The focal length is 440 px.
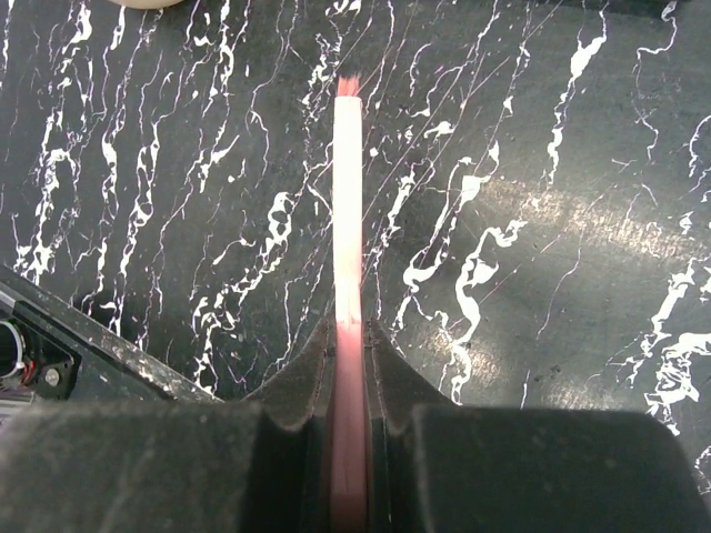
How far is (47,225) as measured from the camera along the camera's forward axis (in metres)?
0.487

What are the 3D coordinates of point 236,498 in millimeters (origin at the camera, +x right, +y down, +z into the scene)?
(-8, 16, 30)

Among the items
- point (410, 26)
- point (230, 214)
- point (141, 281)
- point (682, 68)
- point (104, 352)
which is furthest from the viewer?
point (104, 352)

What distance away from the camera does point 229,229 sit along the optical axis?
1.290 feet

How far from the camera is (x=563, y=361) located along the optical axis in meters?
0.295

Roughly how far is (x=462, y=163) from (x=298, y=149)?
0.449 ft

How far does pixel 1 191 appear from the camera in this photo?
51.5 centimetres

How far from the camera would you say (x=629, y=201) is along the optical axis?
10.89 inches

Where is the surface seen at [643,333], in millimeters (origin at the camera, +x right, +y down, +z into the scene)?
(184, 40, 276)

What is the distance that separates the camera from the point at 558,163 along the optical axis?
0.291 metres

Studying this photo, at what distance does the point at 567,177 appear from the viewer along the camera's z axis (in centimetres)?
28.9

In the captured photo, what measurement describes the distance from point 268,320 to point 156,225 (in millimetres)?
155

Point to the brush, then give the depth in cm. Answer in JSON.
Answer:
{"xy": [347, 200], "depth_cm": 14.0}

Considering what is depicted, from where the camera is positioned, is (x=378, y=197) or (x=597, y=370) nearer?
(x=597, y=370)

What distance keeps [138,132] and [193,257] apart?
0.464ft

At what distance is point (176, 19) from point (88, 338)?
0.342 meters

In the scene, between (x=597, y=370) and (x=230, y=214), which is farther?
(x=230, y=214)

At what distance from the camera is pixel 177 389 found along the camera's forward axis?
427 millimetres
